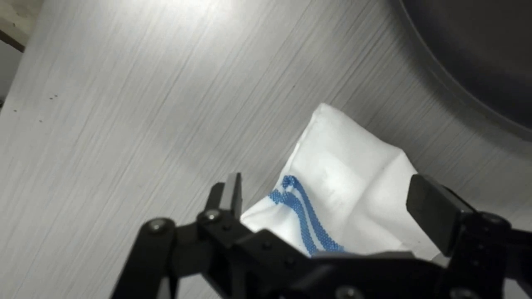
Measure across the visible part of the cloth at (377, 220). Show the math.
Real size ≈ 13.7 cm
Edges: (285, 164), (434, 256)
Size in pixels = √((434 − 285)² + (256 − 164)²) = 175 px
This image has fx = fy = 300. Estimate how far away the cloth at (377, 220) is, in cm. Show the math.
Depth = focal length × real size / size in pixels = 300 × 13.7 / 175 = 23.5 cm
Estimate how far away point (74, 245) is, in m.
0.280
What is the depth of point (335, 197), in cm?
23.4
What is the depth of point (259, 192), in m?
0.250
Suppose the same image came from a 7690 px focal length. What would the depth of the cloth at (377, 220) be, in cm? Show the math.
Depth = focal length × real size / size in pixels = 7690 × 13.7 / 175 = 602.0 cm
